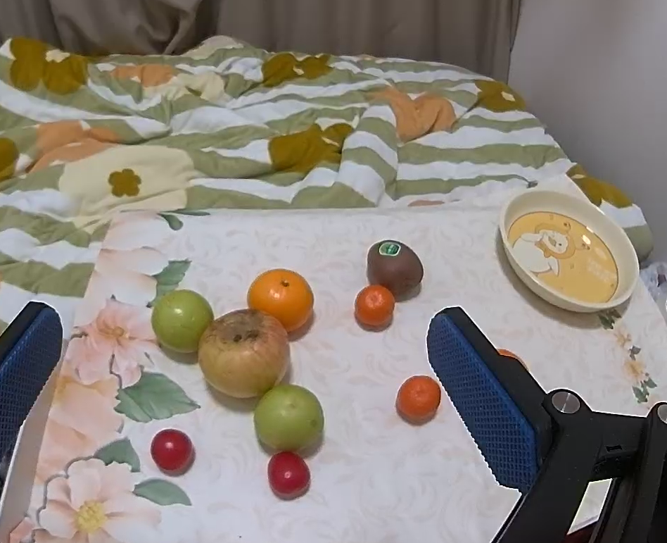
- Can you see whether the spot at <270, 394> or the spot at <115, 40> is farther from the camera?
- the spot at <115, 40>
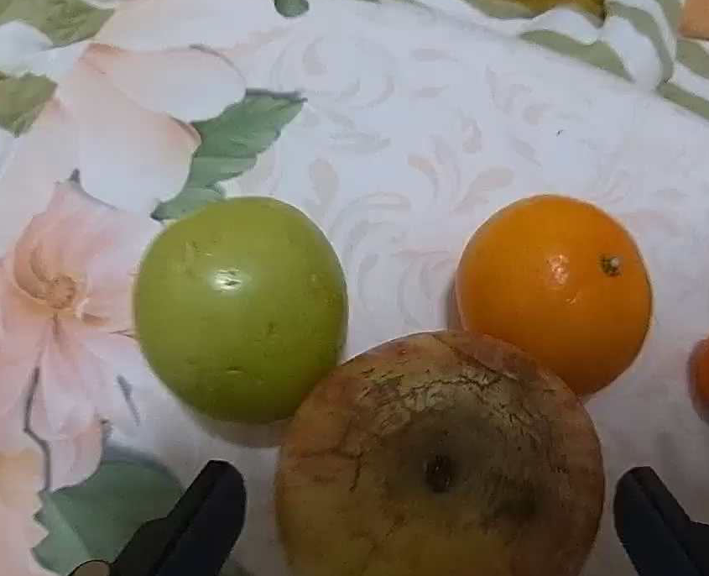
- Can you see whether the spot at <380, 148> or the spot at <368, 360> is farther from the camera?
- the spot at <380, 148>
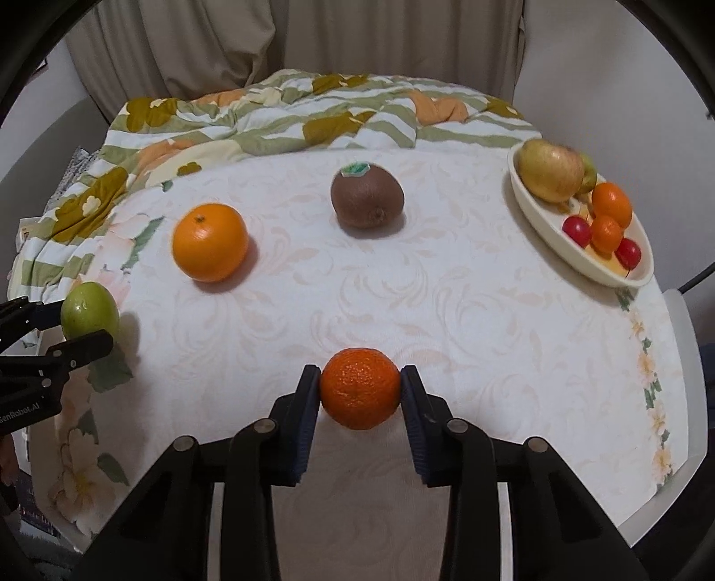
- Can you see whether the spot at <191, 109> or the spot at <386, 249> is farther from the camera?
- the spot at <191, 109>
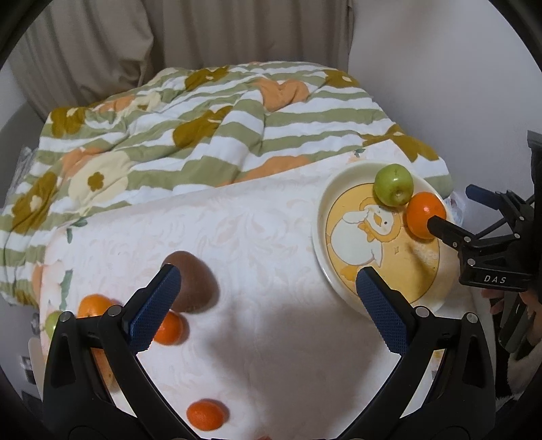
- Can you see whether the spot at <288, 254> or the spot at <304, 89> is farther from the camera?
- the spot at <304, 89>
